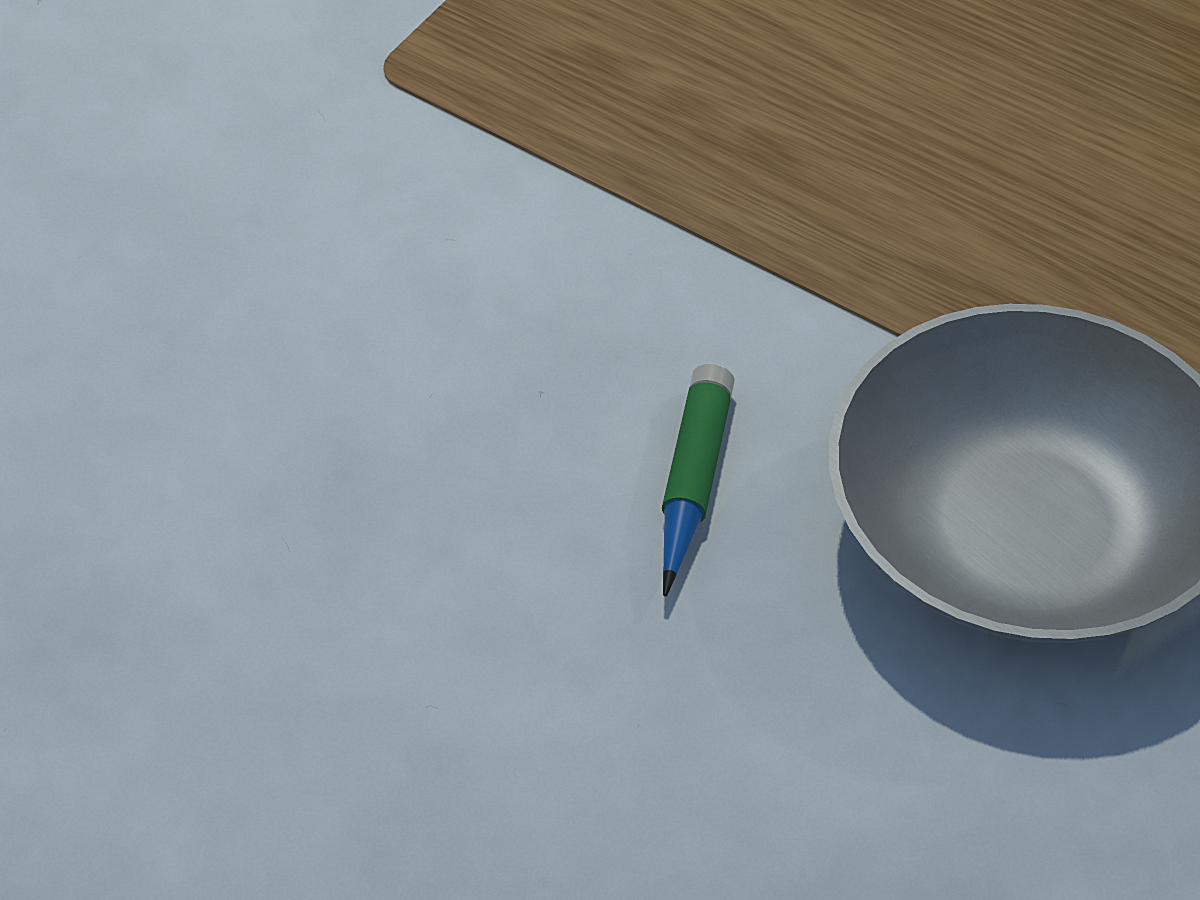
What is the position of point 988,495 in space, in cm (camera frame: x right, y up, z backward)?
(12.2, -1.4, -81.3)

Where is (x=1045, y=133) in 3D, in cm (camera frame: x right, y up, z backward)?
(15.7, 11.2, -91.5)

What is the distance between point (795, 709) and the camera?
0.772 meters

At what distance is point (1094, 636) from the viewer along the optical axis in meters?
0.747

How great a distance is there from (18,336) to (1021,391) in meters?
0.330

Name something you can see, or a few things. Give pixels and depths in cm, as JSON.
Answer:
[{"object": "marker", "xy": [694, 463], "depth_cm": 81.0}]

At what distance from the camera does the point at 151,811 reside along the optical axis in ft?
2.463

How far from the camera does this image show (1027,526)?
80.5 centimetres

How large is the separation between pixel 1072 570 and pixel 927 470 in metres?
0.056

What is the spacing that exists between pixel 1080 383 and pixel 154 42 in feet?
1.184

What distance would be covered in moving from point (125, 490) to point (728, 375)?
0.196 meters

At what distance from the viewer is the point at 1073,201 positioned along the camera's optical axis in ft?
2.936

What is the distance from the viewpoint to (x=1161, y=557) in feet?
2.598

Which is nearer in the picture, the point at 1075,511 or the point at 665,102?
the point at 1075,511

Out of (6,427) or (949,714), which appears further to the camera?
(6,427)

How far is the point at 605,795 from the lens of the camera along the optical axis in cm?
75.4

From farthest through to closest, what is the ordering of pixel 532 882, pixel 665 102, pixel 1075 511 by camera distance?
pixel 665 102 → pixel 1075 511 → pixel 532 882

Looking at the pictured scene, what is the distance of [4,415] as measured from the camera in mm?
840
